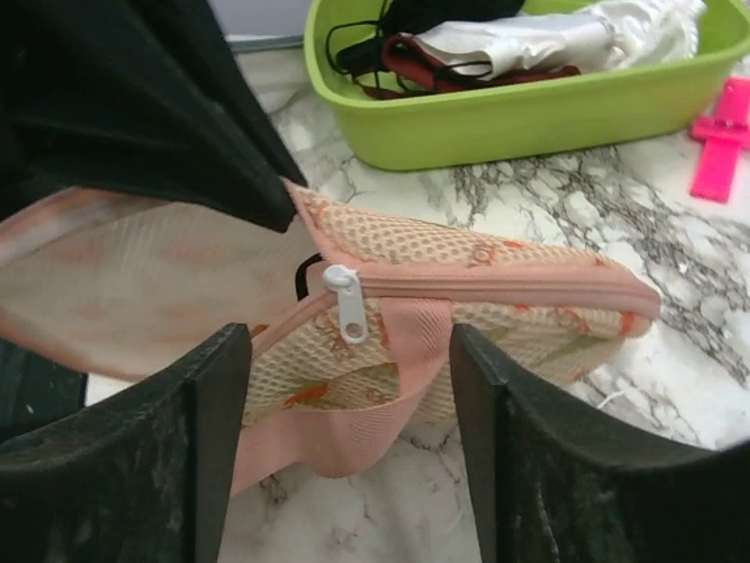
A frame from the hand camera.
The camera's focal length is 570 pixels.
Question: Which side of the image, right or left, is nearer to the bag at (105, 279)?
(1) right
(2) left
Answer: (2) left

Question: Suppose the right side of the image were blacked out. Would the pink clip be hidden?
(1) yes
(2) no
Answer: (1) yes

